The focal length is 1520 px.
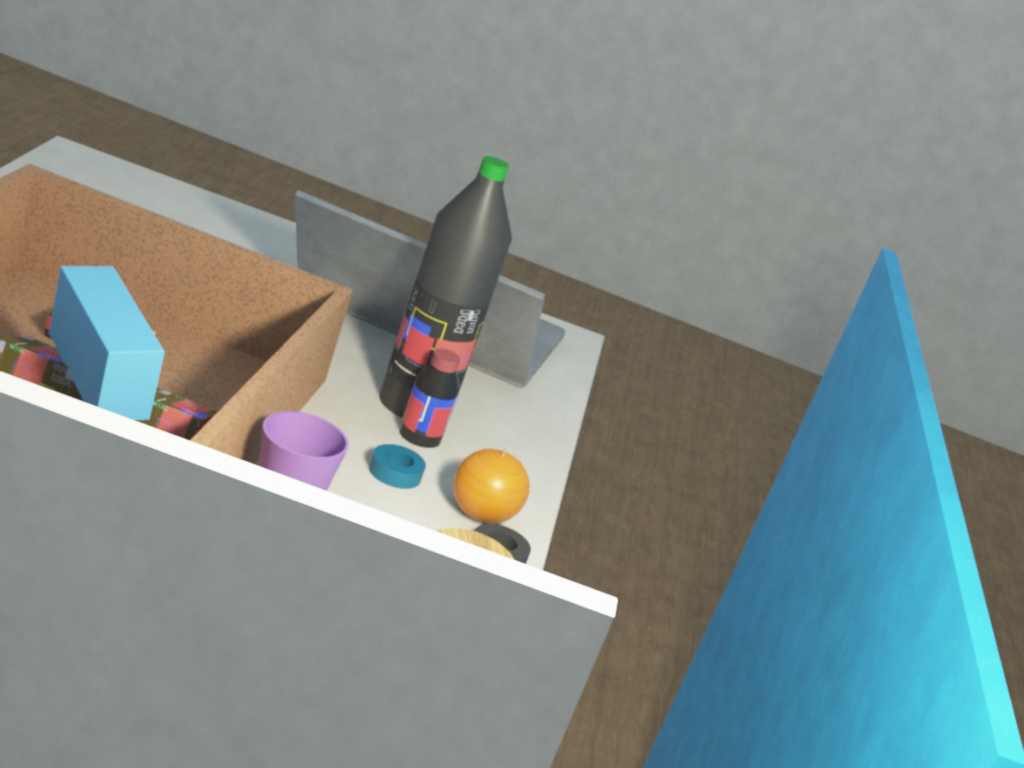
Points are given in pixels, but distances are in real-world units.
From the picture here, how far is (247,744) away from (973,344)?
3.992 metres

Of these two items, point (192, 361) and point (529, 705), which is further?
point (192, 361)

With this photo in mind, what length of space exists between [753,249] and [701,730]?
2.736 meters

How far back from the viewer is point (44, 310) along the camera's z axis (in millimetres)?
1695

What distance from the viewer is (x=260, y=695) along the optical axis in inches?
35.88

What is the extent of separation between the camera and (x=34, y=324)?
1.660 meters

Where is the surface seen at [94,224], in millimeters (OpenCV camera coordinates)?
(-476, -182, 1736)

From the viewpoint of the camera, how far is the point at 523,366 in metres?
1.876

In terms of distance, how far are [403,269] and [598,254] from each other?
2969 mm

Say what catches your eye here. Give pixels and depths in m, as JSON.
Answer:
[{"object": "block", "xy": [105, 341], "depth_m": 1.352}]

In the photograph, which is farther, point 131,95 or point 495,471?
point 131,95

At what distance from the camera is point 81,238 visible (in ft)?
5.730

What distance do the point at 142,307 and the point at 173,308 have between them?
0.126ft

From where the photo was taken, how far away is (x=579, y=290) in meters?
4.715

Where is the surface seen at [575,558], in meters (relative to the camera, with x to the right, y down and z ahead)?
(0.137, 0.377, 3.293)

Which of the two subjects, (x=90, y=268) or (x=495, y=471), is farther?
(x=495, y=471)

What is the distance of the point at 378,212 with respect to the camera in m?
4.755

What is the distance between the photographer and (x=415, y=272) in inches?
71.25
